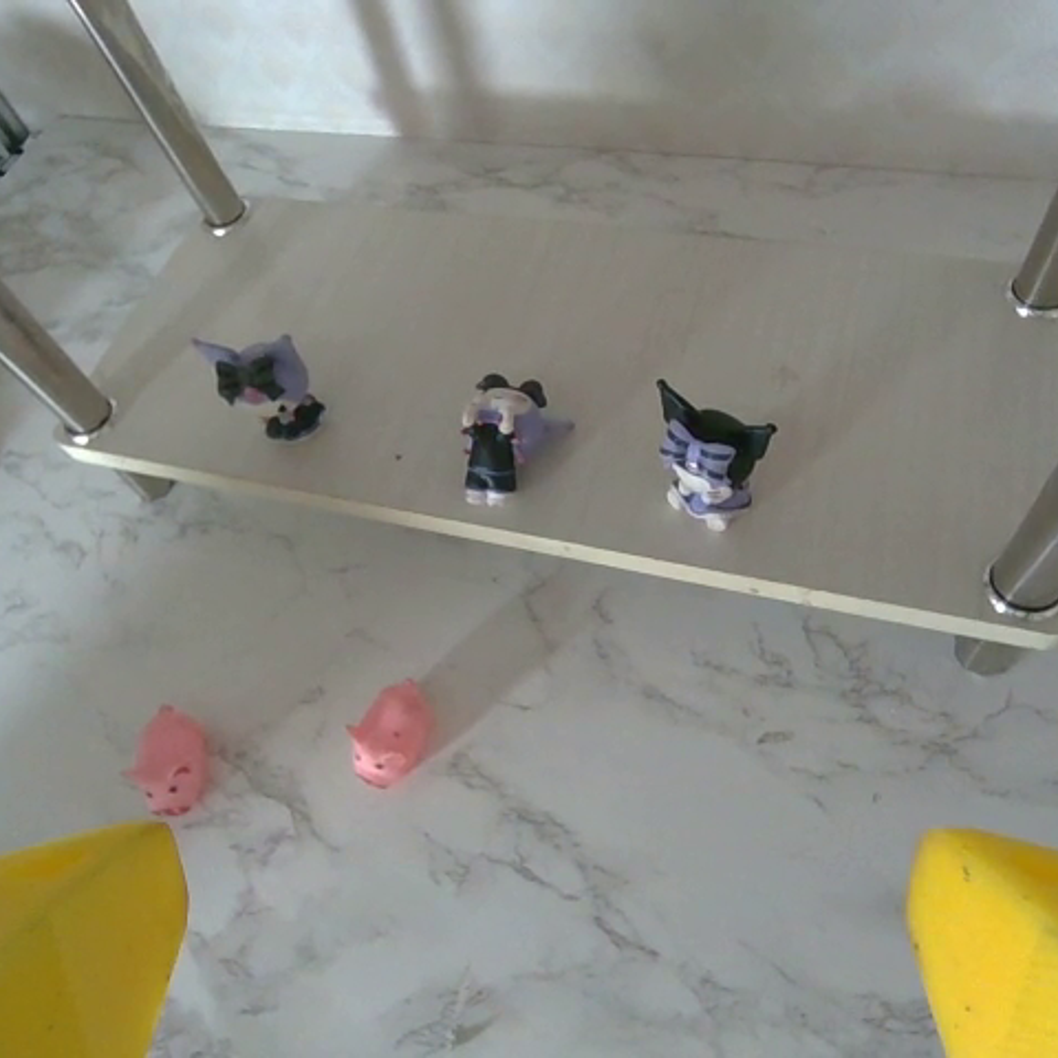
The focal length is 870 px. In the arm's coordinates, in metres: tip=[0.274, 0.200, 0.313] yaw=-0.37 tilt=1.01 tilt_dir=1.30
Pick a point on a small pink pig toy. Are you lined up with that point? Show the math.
Small pink pig toy: pixel (391, 737)
Going straight down, the gripper lands at: (660, 1030)
Offset right in the image ≈ -0.112 m
Offset up in the image ≈ 0.115 m
Image right, in the arm's axes = (cos(yaw), sin(yaw)) = (cos(-0.37), sin(-0.37)) = (0.932, -0.362)
Image up, in the arm's axes = (-sin(yaw), cos(yaw)) = (0.362, 0.932)
Move = offset right × image right + offset up × image up = -0.112 × (0.932, -0.362) + 0.115 × (0.362, 0.932) = (-0.063, 0.148) m
New position = tip + move = (0.274, 0.200) + (-0.063, 0.148) = (0.211, 0.348) m
Distance to move = √((-0.063)² + 0.148²) = 0.161 m
Lined up (within 0.02 m)? 0.161 ≥ 0.02, so no
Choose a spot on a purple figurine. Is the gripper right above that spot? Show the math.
Purple figurine: pixel (263, 375)
Going straight down, the gripper lands at: (660, 1030)
Offset right in the image ≈ -0.154 m
Offset up in the image ≈ 0.249 m
Image right, in the arm's axes = (cos(yaw), sin(yaw)) = (cos(-0.37), sin(-0.37)) = (0.932, -0.362)
Image up, in the arm's axes = (-sin(yaw), cos(yaw)) = (0.362, 0.932)
Move = offset right × image right + offset up × image up = -0.154 × (0.932, -0.362) + 0.249 × (0.362, 0.932) = (-0.053, 0.288) m
New position = tip + move = (0.274, 0.200) + (-0.053, 0.288) = (0.221, 0.488) m
Distance to move = √((-0.053)² + 0.288²) = 0.293 m
Lined up (within 0.02 m)? 0.293 ≥ 0.02, so no
